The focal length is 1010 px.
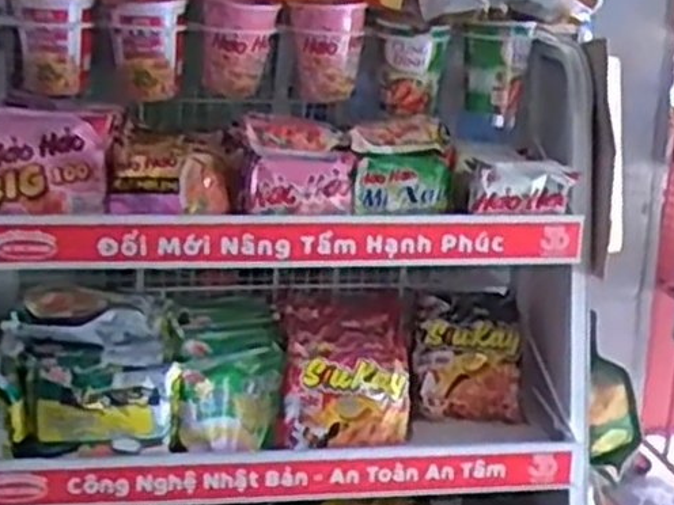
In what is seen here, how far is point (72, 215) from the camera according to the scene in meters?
1.12

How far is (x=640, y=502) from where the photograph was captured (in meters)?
2.70

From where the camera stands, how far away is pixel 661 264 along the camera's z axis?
271.5cm

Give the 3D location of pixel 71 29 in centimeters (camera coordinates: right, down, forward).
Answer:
(-32.2, -27.1, 123.5)

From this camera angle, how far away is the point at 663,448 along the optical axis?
8.942ft

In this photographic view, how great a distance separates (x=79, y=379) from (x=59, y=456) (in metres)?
0.09

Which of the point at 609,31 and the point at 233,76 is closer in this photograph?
the point at 233,76

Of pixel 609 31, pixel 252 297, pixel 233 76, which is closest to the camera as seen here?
pixel 233 76

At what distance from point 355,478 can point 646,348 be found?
1.74 meters

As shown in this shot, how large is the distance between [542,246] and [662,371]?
1.68 meters

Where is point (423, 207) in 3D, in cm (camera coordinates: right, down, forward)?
(10.1, -5.3, 118.6)

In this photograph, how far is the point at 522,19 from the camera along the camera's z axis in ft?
4.23

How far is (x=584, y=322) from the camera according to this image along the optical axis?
124.6 centimetres

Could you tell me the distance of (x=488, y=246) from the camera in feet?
3.88

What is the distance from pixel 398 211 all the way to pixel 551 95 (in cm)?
35.8

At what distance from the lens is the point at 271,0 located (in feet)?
4.12

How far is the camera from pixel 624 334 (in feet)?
8.58

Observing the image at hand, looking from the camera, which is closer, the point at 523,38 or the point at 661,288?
the point at 523,38

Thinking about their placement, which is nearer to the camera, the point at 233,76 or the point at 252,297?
the point at 233,76

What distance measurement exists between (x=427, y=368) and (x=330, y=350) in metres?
0.19

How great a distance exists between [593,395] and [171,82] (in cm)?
66.0

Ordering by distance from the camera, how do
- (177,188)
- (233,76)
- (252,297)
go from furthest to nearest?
(252,297) > (233,76) > (177,188)

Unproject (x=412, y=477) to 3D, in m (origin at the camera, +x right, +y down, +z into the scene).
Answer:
(0.087, 0.258, 1.172)
